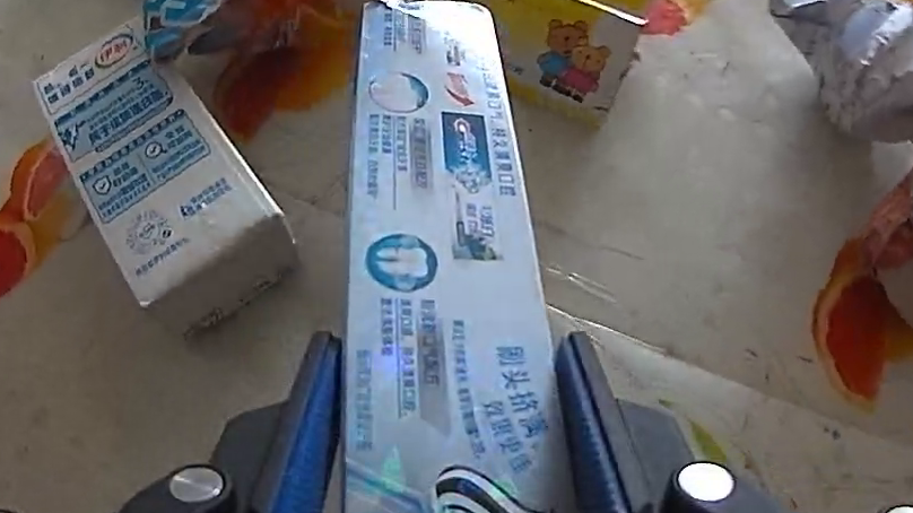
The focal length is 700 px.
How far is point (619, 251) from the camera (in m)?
0.23
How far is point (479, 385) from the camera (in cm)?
10.7
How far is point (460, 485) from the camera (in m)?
0.09
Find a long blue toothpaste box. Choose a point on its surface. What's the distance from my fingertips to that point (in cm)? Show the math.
Where the fingertips would meet: at (456, 368), depth ≈ 12.9 cm
Long blue toothpaste box: at (434, 192), depth ≈ 13.3 cm
Forward = object depth − fingertip depth = 13.3 − 12.9 = 0.4 cm
Right of the fingertips ≈ -0.4 cm
Down from the fingertips ≈ -3.3 cm
Total distance = √(forward² + right² + down²) = √(0.4² + (-0.4)² + (-3.3)²) = 3.3 cm
